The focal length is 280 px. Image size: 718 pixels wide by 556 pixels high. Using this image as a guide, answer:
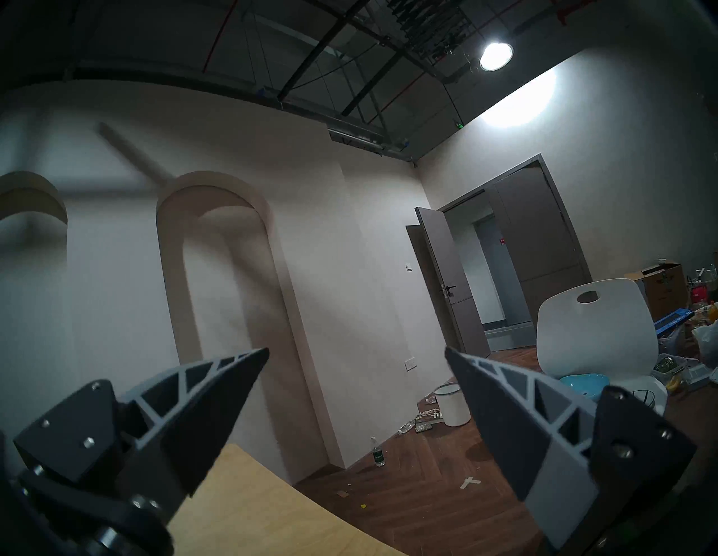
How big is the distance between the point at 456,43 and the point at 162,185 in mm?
1850

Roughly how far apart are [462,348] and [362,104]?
3770mm

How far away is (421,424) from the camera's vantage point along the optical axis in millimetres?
2038

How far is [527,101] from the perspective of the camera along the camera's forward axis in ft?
9.550

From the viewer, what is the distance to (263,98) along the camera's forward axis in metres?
2.263

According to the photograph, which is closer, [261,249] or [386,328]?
[261,249]

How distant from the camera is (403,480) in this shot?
138.9cm

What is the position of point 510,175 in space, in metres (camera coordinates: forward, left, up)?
(3.135, -1.894, 1.239)

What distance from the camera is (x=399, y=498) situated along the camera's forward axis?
1.244 metres

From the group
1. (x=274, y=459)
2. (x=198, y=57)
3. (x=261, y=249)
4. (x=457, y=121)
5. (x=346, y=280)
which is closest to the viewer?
(x=274, y=459)

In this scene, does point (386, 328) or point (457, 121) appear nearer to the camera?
point (386, 328)

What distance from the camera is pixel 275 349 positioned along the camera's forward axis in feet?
6.187

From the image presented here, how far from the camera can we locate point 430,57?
132.3 cm

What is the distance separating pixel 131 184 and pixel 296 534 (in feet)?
6.279

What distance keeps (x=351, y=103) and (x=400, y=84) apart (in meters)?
2.006

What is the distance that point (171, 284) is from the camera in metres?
1.592

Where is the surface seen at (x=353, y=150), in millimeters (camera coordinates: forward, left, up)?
(3251, 24, 1545)

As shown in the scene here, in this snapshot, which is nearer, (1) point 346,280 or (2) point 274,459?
(2) point 274,459

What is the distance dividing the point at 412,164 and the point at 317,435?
12.566ft

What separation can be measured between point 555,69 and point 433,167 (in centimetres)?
200.7

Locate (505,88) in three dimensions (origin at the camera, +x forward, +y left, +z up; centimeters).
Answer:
(396.0, -248.0, 312.5)

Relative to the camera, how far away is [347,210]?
8.338 ft

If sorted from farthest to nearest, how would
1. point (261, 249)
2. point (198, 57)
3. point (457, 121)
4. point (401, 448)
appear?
point (457, 121), point (198, 57), point (261, 249), point (401, 448)
